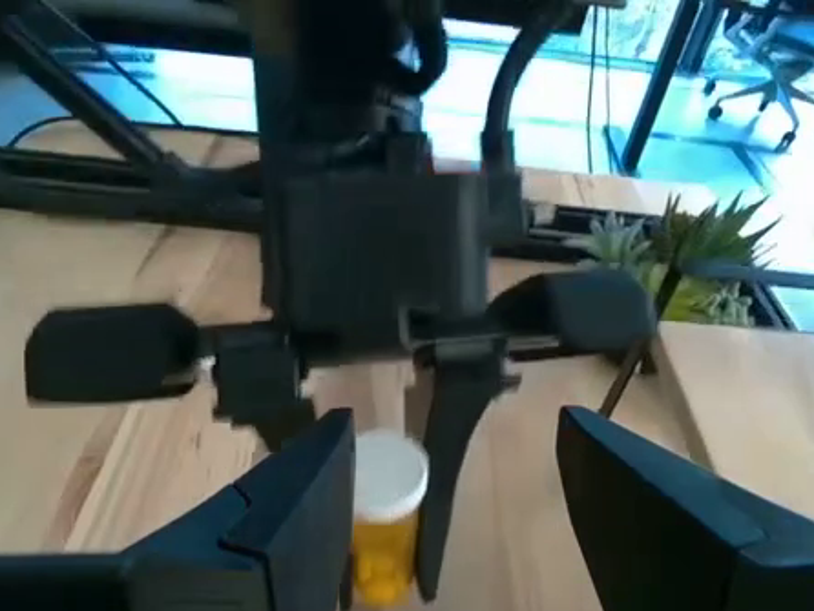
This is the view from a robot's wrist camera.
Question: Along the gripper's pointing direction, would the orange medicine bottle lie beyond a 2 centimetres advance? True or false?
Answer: True.

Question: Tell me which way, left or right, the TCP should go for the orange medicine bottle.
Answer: Left.

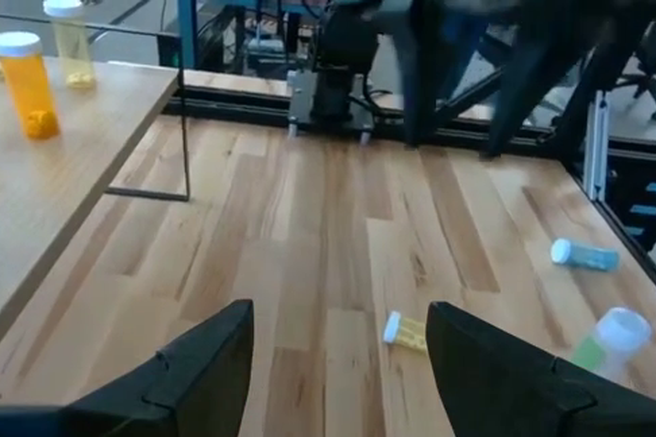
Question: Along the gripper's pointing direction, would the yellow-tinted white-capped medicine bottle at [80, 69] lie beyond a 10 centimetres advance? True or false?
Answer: True.

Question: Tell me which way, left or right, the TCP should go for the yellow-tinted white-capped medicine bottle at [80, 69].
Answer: Left.

